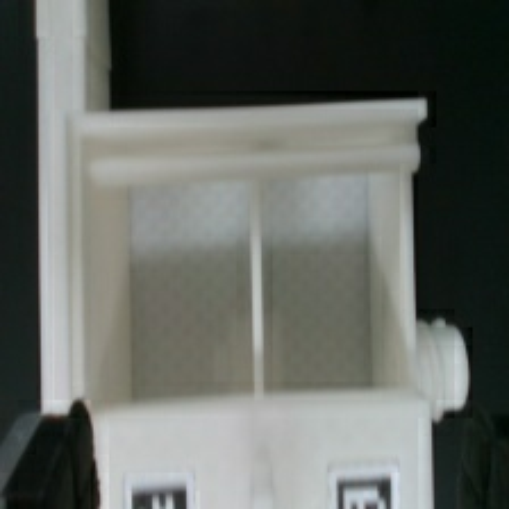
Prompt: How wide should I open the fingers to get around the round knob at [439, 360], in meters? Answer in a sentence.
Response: The span of the round knob at [439, 360] from edge to edge is 0.024 m.

